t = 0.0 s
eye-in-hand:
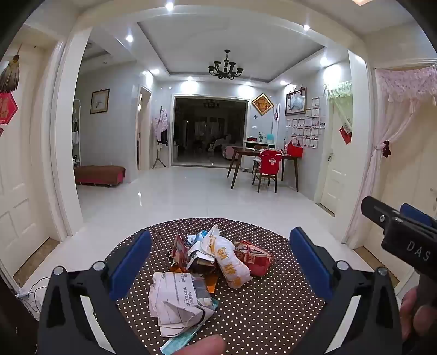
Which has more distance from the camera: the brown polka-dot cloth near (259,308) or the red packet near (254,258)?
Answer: red packet
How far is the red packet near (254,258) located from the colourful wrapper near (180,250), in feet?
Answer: 0.6
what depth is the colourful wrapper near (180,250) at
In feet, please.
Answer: 1.2
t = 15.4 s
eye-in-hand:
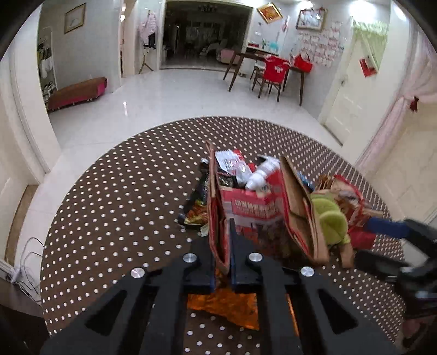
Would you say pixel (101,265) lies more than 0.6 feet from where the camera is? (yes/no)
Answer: no
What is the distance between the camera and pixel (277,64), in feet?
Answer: 7.0
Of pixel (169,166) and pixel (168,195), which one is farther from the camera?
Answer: pixel (169,166)
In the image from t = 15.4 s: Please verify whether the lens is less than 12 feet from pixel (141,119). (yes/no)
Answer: yes
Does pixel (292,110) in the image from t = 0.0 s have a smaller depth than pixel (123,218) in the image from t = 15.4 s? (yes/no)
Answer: no
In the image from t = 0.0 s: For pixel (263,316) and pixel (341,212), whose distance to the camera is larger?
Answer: pixel (341,212)
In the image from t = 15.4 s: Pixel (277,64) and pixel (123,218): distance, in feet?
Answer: 9.8
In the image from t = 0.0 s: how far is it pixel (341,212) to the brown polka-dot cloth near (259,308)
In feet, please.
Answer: 6.7
